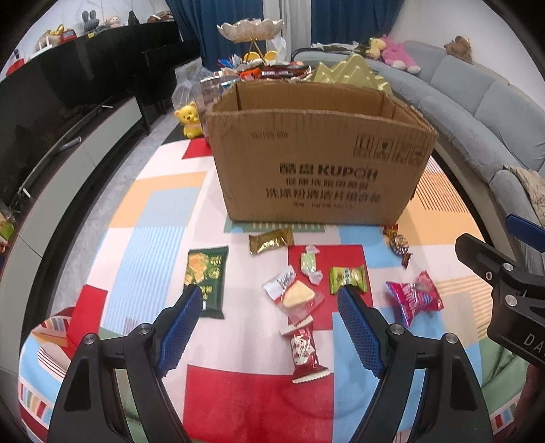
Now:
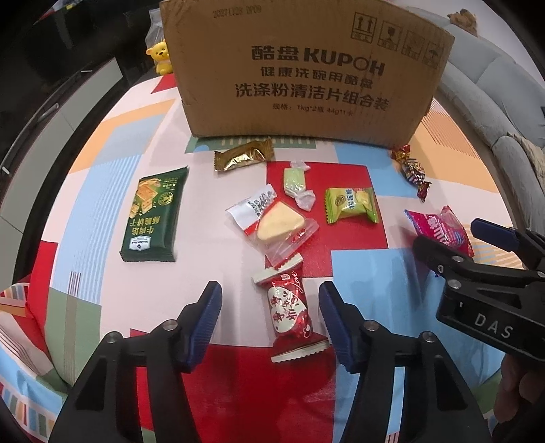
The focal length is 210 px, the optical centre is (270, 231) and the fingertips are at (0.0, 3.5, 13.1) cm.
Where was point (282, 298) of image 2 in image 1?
[300, 344]
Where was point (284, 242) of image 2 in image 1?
[301, 308]
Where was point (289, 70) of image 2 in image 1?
[306, 180]
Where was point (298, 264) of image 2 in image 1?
[310, 322]
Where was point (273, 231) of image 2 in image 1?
[294, 301]
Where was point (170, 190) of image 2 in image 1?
[217, 266]
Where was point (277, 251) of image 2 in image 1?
[296, 314]
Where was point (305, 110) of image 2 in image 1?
[317, 207]
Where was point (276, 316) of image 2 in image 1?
[295, 355]
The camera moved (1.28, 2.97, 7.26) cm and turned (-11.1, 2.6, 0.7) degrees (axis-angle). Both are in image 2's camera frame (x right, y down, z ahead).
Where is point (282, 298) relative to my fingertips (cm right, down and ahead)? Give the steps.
Match in image 1: (300, 344)
Lens distortion: too large to triangulate
Depth by eye ≈ 11.3 cm
Right of the camera = (x − centre x) × depth / focal length = (282 − 270) × 11.3 / 210 = 0.6 cm
Down from the camera = (y − centre y) × depth / focal length = (298 − 231) × 11.3 / 210 = 3.6 cm
From the fingertips = (right, down, depth) − fingertips = (0.6, 3.6, 11.3) − (0.0, 3.5, 13.1) = (0.6, 0.1, -1.8) cm
If I closed now, would that point be between the fingertips? yes
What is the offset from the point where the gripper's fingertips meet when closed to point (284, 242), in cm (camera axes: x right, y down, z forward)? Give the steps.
Match in image 1: (301, 308)
Lens distortion: too large to triangulate
Depth by eye ≈ 13.7 cm
Right of the camera = (x − centre x) × depth / focal length = (284 − 270) × 13.7 / 210 = 0.9 cm
Down from the camera = (y − centre y) × depth / focal length = (242 − 231) × 13.7 / 210 = 0.7 cm
From the fingertips = (right, down, depth) − fingertips = (0.9, 0.7, 13.7) − (0.0, 3.5, 13.1) = (0.9, -2.8, 0.6) cm
If I closed now, would that point be between the fingertips? no
